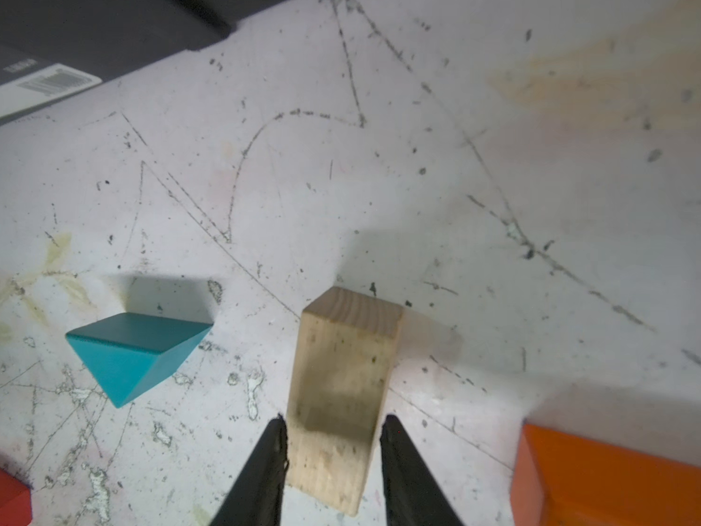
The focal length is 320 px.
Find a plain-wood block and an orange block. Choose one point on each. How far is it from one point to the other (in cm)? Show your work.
Plain-wood block: pixel (348, 336), depth ≈ 9.4 cm
Orange block: pixel (590, 491), depth ≈ 8.5 cm
Difference in the image plane ≈ 7.4 cm
Depth difference = 9.4 − 8.5 = 0.9 cm
Total distance = √(difference in the image plane² + depth difference²) = √(7.4² + 0.9²) = 7.5 cm
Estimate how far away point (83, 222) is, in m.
0.168
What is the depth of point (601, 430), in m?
0.101
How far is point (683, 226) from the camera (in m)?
0.087
